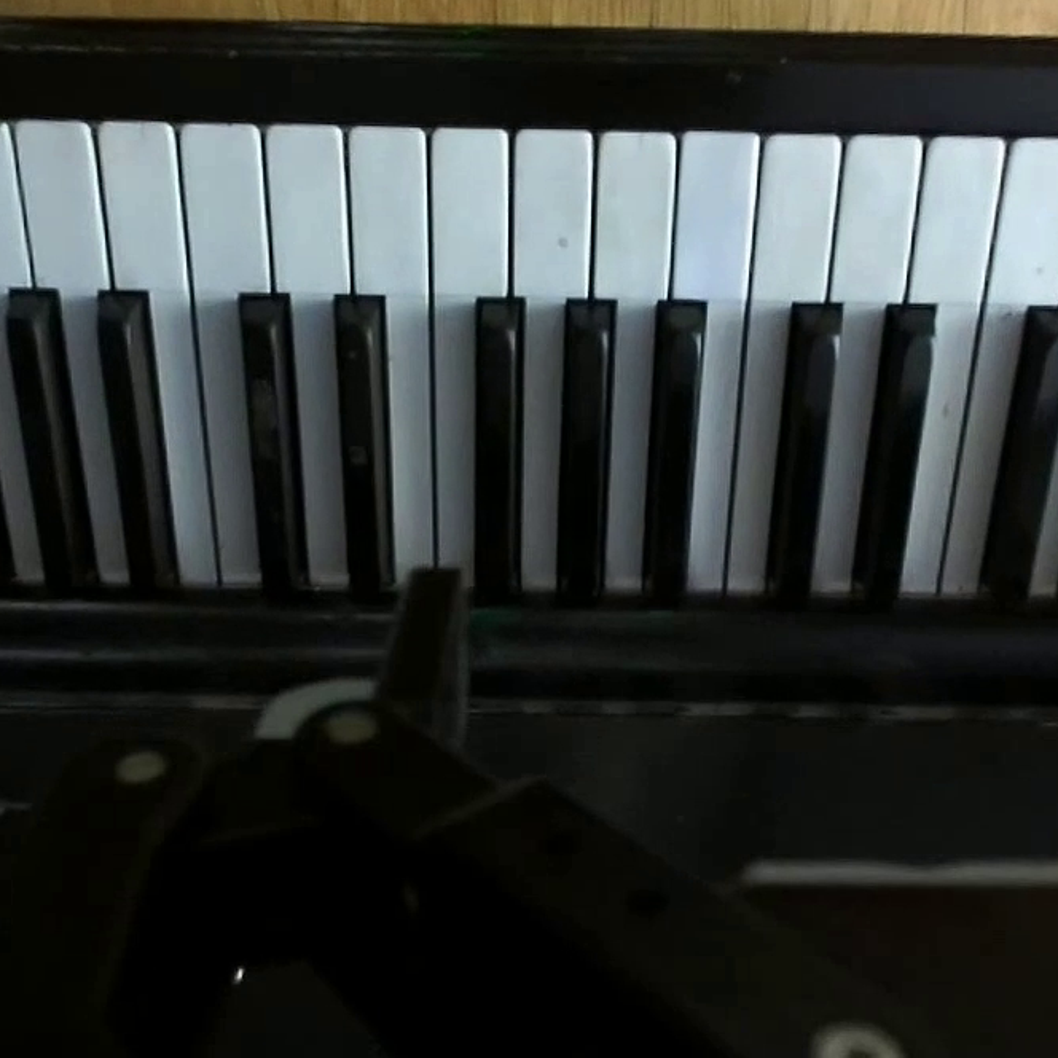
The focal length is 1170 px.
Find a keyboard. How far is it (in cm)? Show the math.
Pixel: (40, 306)
Edges: (540, 601), (552, 33)
Apparent size = √((552 - 540)² + (601 - 33)²) = 568 px
Real size ≈ 17.6 cm
Distance from the camera = focal length × real size / apparent size = 1170 × 17.6 / 568 = 36.3 cm
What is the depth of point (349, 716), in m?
0.12
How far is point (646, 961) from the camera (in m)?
0.08
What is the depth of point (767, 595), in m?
0.38
